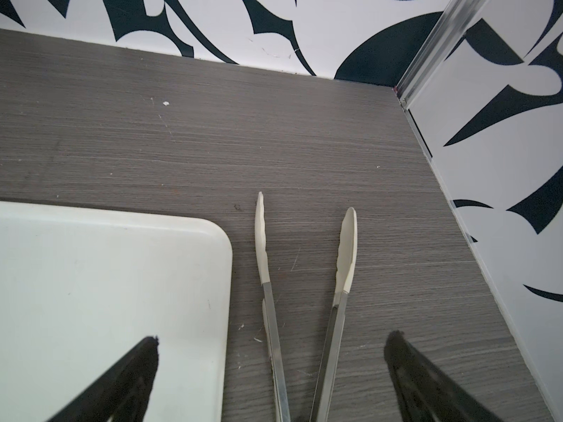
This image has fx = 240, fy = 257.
- Could you figure out which of the tray at column 61, row 273 and the point at column 324, row 82 is farther away?
= point at column 324, row 82
- Does the gap between the lens and the point at column 89, row 372 exceed 80mm? Reply YES or NO.
= YES
- Would you say the point at column 160, row 101 or the point at column 469, row 355 is farther from the camera?
= point at column 160, row 101
- Tell me how far into the scene the point at column 23, row 309 sits, measured from the camera. I need it in millimeters. Leave out the unit.
= 177
- Camera distance of the point at column 443, row 348 (millimeters)? Leave out the unit.
= 241
